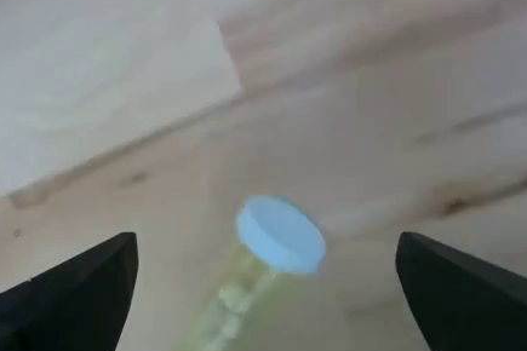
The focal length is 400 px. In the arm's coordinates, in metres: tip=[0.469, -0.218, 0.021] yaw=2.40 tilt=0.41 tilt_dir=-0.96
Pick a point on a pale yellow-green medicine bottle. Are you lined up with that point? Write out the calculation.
Pale yellow-green medicine bottle: pixel (281, 246)
Going straight down, the gripper lands at: (289, 223)
Gap right in the image: about -0.002 m
Gap up in the image: about -0.008 m
Image right, in the arm's axes = (cos(yaw), sin(yaw)) = (cos(2.40), sin(2.40)) = (-0.737, 0.675)
Image up, in the arm's axes = (-sin(yaw), cos(yaw)) = (-0.675, -0.737)
Move = gap right * image right + gap up * image up = -0.002 * (-0.737, 0.675) + (-0.008) * (-0.675, -0.737) = (0.007, 0.005) m
Goal = tip + move = (0.469, -0.218) + (0.007, 0.005) = (0.476, -0.213) m
Distance to move = sqrt(0.007^2 + 0.005^2) = 0.009 m
Lined up (within 0.02 m)? 0.009 < 0.02, so yes
